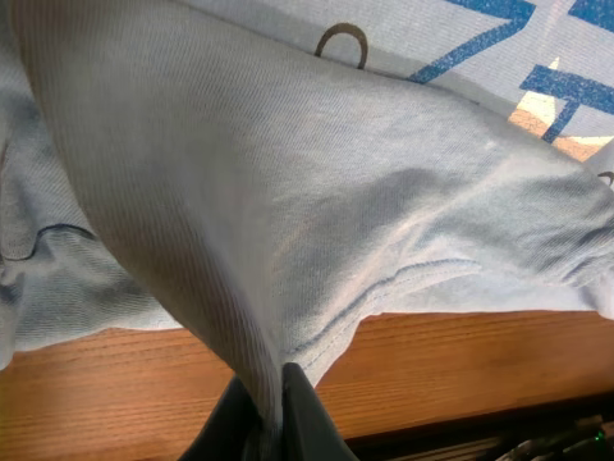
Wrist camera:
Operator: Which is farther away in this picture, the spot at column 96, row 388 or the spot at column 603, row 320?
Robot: That's the spot at column 603, row 320.
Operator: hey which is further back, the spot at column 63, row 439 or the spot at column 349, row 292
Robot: The spot at column 63, row 439, I'd say.
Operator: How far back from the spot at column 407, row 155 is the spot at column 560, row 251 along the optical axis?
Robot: That's about 3.0 cm.
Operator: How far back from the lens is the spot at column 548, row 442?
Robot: Maybe 39.5 cm.
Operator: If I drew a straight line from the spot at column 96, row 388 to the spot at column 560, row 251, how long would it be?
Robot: About 18.4 cm.
